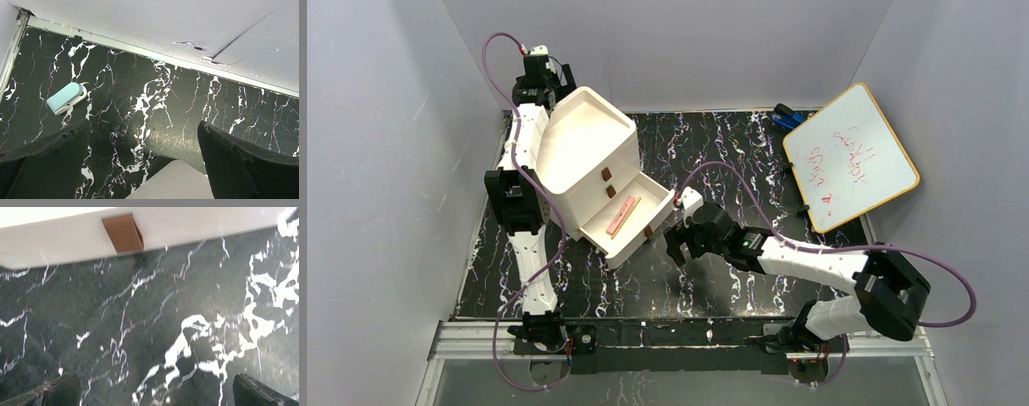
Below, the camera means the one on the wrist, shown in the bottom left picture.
The lateral shift required before the jaws line up with the brown handle at pixel 122,233 is 2.3 cm to the left.
Counting only the direction the gripper points, the brown handle at pixel 122,233 is ahead of the jaw tips by 9.6 cm.
